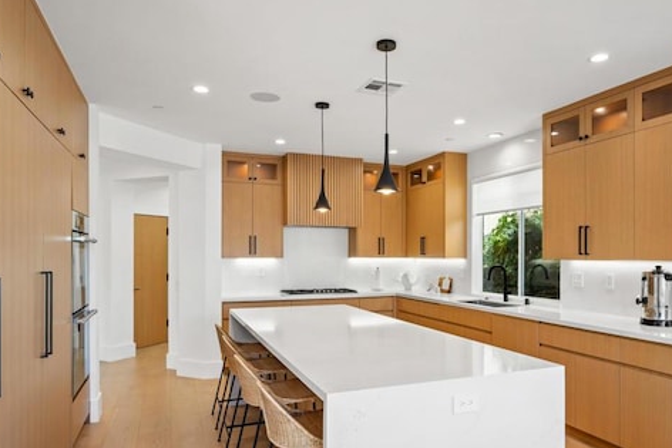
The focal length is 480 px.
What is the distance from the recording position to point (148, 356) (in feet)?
22.3

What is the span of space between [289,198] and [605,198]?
3598mm

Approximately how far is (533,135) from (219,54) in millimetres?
3183

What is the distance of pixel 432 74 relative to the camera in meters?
3.36

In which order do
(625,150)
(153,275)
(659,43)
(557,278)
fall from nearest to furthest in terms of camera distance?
(659,43)
(625,150)
(557,278)
(153,275)

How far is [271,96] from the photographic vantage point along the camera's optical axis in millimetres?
3933

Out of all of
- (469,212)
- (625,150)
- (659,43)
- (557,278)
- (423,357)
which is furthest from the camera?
(469,212)

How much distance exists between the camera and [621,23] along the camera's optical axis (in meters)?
2.57

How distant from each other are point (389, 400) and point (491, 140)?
4.08 meters

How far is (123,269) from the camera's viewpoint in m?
6.96

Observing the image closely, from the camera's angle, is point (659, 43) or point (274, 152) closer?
point (659, 43)

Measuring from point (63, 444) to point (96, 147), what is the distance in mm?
2361

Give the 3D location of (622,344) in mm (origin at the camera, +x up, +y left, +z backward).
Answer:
(-820, -1944, -3094)

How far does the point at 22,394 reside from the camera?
7.50 feet

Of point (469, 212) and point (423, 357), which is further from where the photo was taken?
point (469, 212)

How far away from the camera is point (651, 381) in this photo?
2889 millimetres

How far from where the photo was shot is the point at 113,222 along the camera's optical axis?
272 inches

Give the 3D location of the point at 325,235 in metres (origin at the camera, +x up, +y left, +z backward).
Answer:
(-0.17, 0.13, -6.68)

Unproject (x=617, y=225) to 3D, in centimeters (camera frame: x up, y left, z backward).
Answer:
(-1, -212, -349)

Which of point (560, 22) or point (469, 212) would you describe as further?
point (469, 212)

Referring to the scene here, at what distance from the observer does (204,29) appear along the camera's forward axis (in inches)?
110

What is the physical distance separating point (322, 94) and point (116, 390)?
147 inches

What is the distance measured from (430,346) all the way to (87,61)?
2833mm
